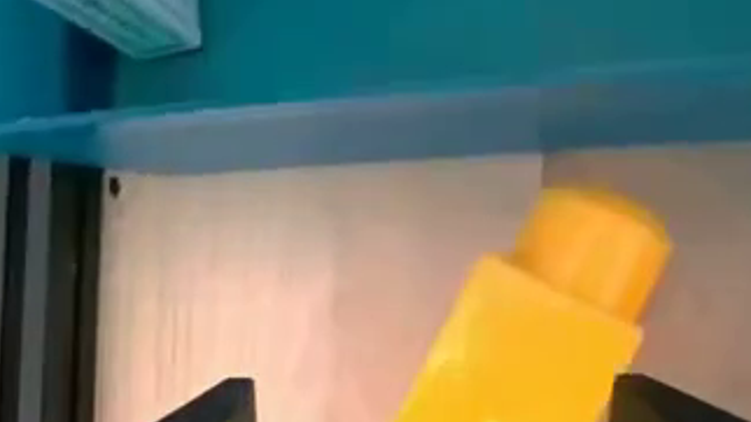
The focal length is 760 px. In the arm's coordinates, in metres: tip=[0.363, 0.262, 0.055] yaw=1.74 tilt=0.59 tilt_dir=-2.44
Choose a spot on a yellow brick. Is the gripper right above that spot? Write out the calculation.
Yellow brick: at (525, 360)
Spot straight below the gripper: (464, 397)
Offset right in the image: about 0.011 m
Offset up in the image: about 0.007 m
Image right, in the arm's axes = (cos(yaw), sin(yaw)) = (cos(1.74), sin(1.74)) = (-0.168, 0.986)
Image up, in the arm's axes = (-sin(yaw), cos(yaw)) = (-0.986, -0.168)
Move = offset right * image right + offset up * image up = 0.011 * (-0.168, 0.986) + 0.007 * (-0.986, -0.168) = (-0.009, 0.010) m
Target = tip + move = (0.363, 0.262) + (-0.009, 0.010) = (0.354, 0.272) m
Distance to move = sqrt((-0.009)^2 + 0.010^2) = 0.013 m
Lined up (within 0.02 m)? 0.013 < 0.02, so yes
